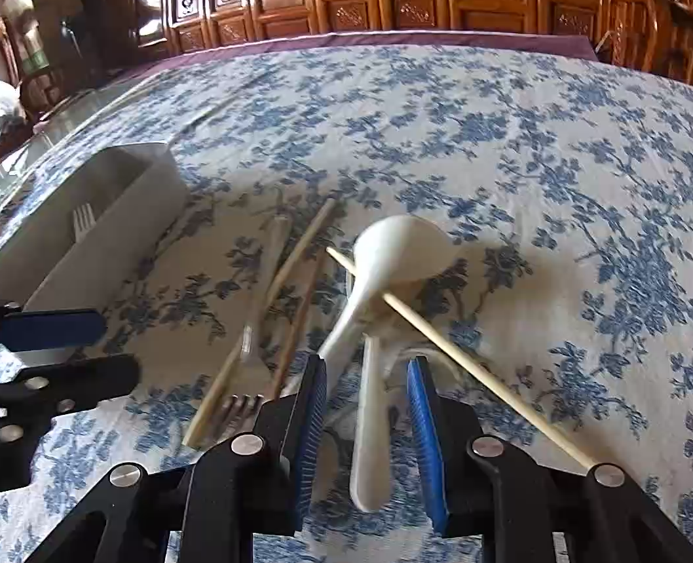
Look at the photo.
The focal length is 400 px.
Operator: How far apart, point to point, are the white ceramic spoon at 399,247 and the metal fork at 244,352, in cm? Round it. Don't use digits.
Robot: Ten centimetres
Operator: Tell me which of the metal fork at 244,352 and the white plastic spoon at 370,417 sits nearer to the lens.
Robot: The white plastic spoon
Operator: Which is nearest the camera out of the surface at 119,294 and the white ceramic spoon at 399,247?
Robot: The white ceramic spoon at 399,247
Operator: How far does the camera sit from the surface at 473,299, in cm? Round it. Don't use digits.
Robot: Twenty-one centimetres
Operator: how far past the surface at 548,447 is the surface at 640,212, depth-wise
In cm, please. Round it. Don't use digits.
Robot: Eight centimetres
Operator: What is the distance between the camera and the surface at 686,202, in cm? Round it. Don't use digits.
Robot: Twenty-three centimetres
